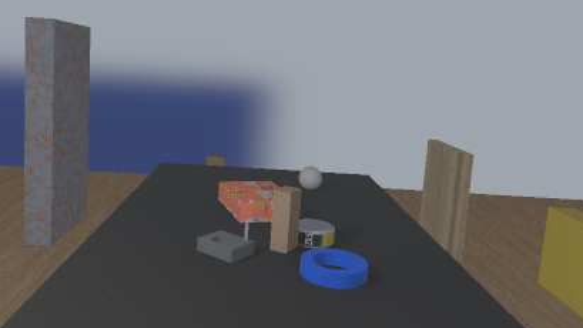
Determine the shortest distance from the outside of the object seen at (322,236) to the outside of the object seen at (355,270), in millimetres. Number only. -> 57
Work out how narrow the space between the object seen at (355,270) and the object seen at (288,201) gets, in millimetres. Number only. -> 52
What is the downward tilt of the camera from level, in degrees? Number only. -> 11
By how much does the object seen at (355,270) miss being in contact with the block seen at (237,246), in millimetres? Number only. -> 97
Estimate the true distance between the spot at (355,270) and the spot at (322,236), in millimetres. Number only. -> 155
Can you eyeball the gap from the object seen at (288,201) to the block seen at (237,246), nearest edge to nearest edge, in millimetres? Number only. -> 38
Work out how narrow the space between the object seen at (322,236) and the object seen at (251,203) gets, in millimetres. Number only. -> 93
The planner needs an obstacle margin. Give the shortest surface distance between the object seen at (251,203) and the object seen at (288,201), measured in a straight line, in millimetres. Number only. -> 129
